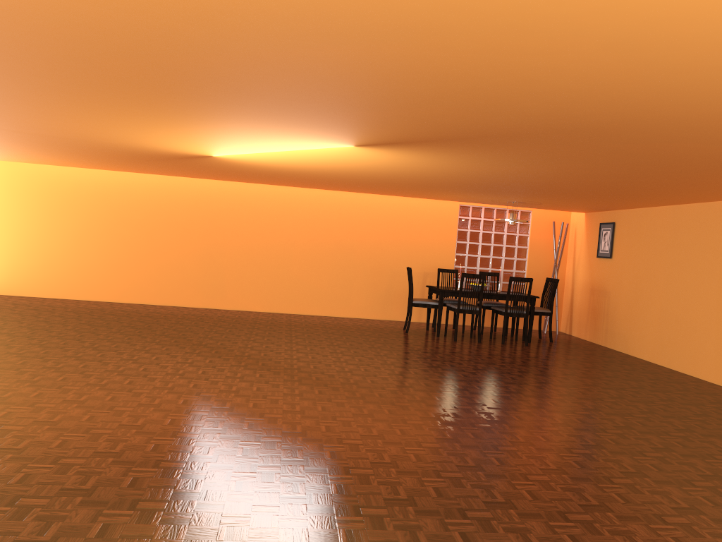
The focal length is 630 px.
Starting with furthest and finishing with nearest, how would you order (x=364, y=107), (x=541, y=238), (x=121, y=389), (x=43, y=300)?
(x=541, y=238) > (x=43, y=300) > (x=121, y=389) > (x=364, y=107)

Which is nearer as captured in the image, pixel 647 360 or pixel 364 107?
pixel 364 107

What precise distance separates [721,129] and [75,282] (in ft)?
25.4

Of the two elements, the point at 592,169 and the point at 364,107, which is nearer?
the point at 364,107

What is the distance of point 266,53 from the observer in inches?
92.3

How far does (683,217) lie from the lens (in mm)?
6483

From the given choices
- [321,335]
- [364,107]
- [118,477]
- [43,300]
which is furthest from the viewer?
[43,300]

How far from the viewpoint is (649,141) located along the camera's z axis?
11.2ft

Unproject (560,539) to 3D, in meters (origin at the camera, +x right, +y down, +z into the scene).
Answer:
(0.74, 0.99, 2.32)

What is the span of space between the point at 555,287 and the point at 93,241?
606 cm

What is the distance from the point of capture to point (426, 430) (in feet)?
11.8

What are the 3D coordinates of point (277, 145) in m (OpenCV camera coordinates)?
(-0.62, -0.93, 4.66)

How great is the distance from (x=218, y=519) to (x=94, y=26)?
5.91 feet

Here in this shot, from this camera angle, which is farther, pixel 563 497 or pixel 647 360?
pixel 647 360

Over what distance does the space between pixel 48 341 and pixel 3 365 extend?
1.01 metres

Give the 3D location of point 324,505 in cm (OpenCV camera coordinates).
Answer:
(-14, 92, 245)

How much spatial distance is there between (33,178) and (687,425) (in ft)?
26.1

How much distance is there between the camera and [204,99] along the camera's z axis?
3236 mm

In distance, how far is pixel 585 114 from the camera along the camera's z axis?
291 cm

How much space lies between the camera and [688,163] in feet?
13.1

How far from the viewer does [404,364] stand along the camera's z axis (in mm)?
5562

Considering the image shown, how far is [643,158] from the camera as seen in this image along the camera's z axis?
396 cm

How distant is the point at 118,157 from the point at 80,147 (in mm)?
638
